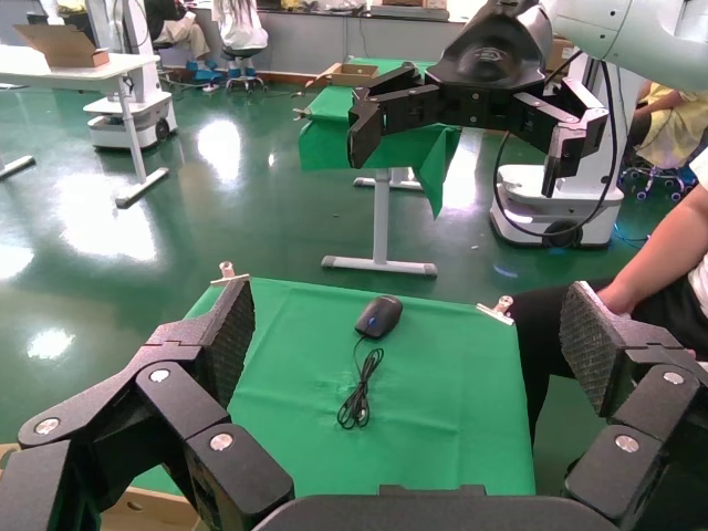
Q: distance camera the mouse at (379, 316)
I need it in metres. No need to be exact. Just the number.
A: 0.82
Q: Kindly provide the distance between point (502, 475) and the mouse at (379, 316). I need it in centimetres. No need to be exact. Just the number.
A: 32
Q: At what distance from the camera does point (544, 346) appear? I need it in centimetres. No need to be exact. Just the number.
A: 84
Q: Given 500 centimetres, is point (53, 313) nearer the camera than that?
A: Yes
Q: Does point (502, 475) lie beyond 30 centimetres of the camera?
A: Yes
